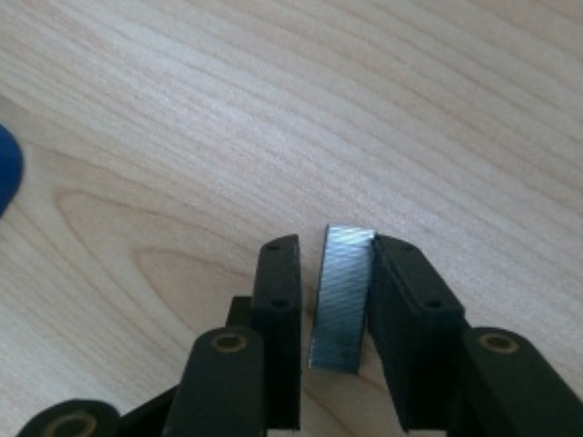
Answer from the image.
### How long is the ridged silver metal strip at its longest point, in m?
0.035 meters

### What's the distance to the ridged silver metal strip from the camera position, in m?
0.095 meters

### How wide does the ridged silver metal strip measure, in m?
0.010 meters

